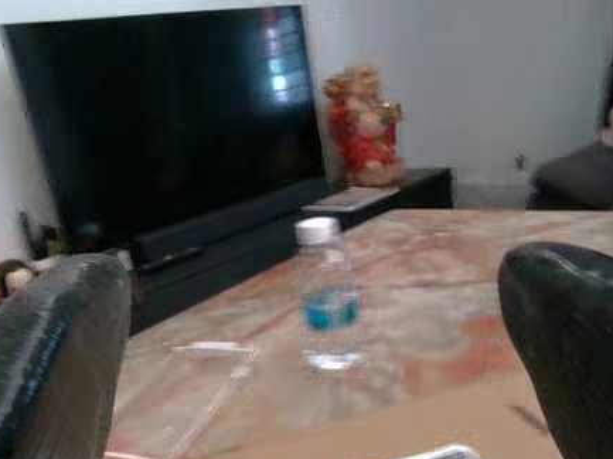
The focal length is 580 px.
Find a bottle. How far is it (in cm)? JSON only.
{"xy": [330, 301], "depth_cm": 49.7}
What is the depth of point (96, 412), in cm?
7.7
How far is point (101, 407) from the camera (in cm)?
7.9
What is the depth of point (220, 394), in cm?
51.9
